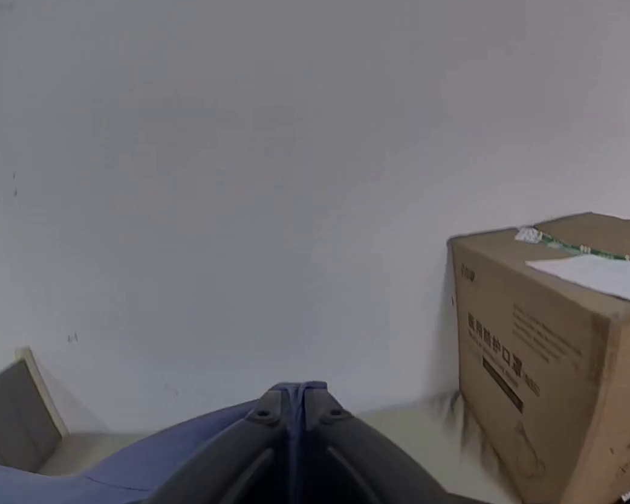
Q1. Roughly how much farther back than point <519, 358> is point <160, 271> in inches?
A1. 13.0 inches.

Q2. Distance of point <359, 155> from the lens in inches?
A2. 34.8 inches.

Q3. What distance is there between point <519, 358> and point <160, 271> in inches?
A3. 37.2 inches.

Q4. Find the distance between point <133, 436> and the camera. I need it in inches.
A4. 39.7 inches.

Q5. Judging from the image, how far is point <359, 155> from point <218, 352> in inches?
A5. 27.6 inches.

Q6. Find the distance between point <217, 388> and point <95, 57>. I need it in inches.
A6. 44.1 inches.

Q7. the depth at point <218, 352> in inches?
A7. 38.7 inches.

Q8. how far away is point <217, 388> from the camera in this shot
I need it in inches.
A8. 39.5 inches.

